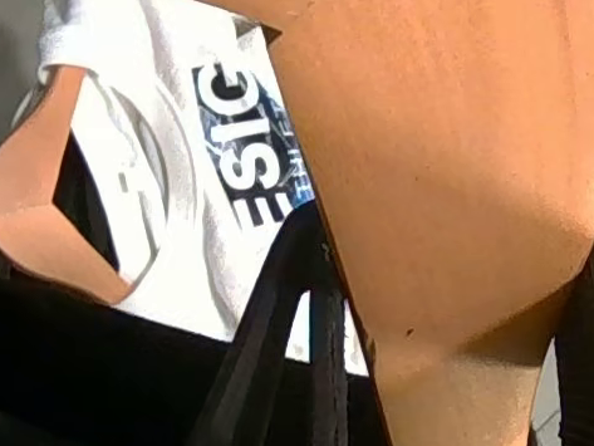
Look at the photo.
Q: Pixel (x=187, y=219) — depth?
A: 0.610 m
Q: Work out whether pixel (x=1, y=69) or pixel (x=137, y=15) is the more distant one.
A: pixel (x=1, y=69)
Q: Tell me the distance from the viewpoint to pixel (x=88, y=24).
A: 0.575 m
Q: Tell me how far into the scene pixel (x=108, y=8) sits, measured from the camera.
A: 0.583 m
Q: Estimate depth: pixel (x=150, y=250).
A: 0.597 m
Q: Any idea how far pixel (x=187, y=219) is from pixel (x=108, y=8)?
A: 0.155 m
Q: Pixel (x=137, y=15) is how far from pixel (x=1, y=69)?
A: 0.384 m
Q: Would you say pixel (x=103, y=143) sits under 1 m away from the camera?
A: yes
